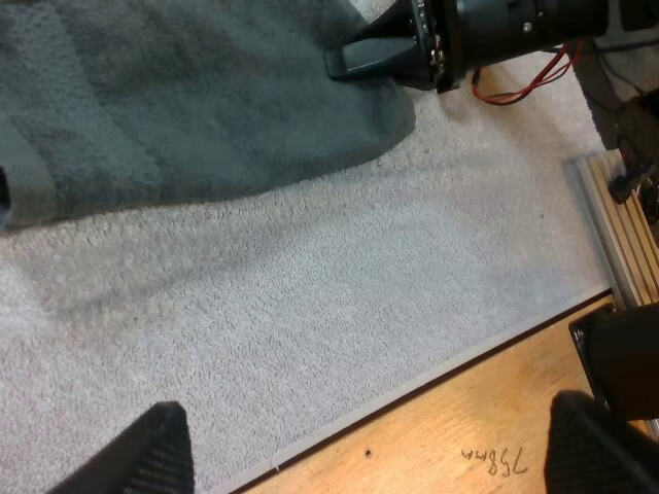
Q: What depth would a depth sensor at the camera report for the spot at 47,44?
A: Approx. 32.3 cm
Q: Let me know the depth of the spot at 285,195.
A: Approx. 38.7 cm
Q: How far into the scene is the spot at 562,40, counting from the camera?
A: Approx. 38.5 cm
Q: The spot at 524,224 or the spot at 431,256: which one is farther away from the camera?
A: The spot at 524,224
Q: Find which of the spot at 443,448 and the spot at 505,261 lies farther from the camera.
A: The spot at 505,261
